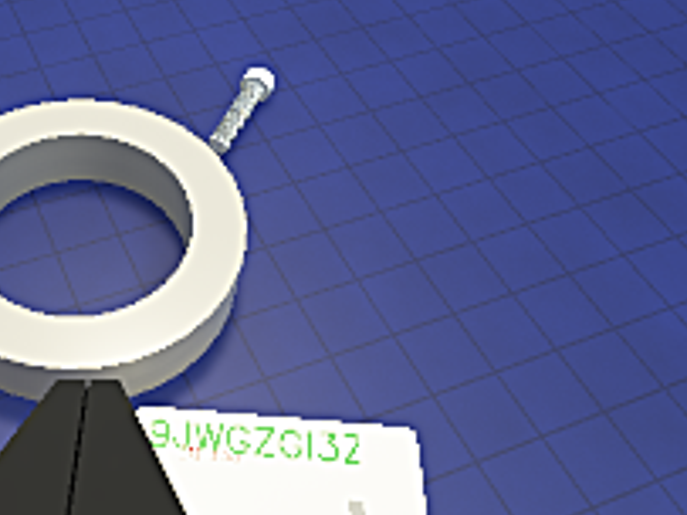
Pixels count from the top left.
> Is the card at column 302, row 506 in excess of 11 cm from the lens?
Yep.
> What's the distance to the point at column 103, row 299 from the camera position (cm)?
26
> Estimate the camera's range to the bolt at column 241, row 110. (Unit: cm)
31
